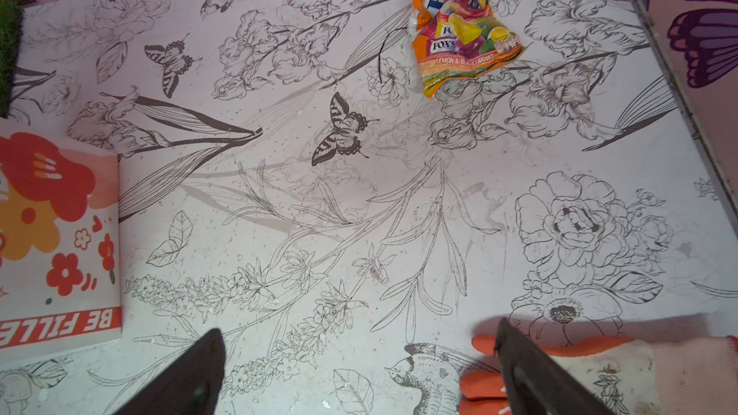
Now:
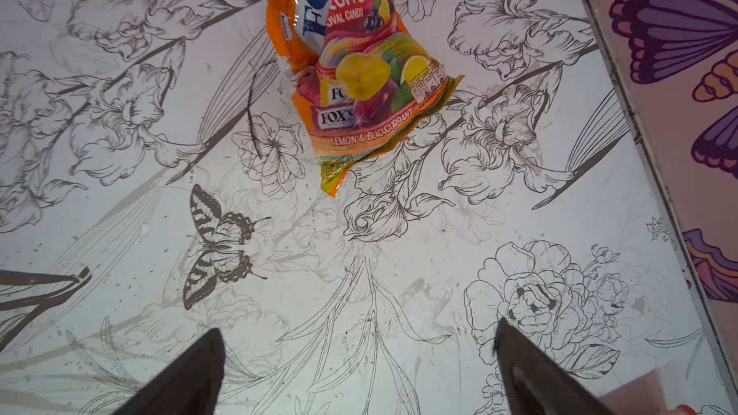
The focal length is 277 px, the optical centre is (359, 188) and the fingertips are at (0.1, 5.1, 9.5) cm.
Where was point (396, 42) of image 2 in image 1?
[487, 19]
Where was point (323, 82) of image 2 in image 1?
[439, 23]
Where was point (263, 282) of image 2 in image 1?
[365, 159]
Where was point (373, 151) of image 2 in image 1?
[462, 72]
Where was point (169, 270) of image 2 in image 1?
[308, 139]
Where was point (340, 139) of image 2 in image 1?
[443, 59]
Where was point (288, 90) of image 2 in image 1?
[408, 44]
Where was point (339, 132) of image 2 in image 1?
[443, 54]
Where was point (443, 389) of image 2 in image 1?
[488, 271]
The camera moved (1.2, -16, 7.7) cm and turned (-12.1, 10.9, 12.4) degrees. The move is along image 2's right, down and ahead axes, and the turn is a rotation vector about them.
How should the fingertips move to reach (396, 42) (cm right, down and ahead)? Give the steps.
Match in image 1: (487, 19)
Lens distortion: small, but non-square pixels can throw off triangulation
Depth: about 20.8 cm
Right of the camera: about 2.7 cm
Down from the camera: about -10.2 cm
Offset = (right, down, depth) - fingertips = (2.7, -10.2, 20.8) - (0.1, 5.1, 9.5) = (2.6, -15.3, 11.3) cm
Between the fingers? no
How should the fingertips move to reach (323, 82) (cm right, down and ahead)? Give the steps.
Match in image 1: (439, 23)
Lens distortion: small, but non-square pixels can throw off triangulation
Depth: about 17.3 cm
Right of the camera: about -2.3 cm
Down from the camera: about -6.2 cm
Offset = (right, down, depth) - fingertips = (-2.3, -6.2, 17.3) - (0.1, 5.1, 9.5) = (-2.4, -11.3, 7.8) cm
Between the fingers? no
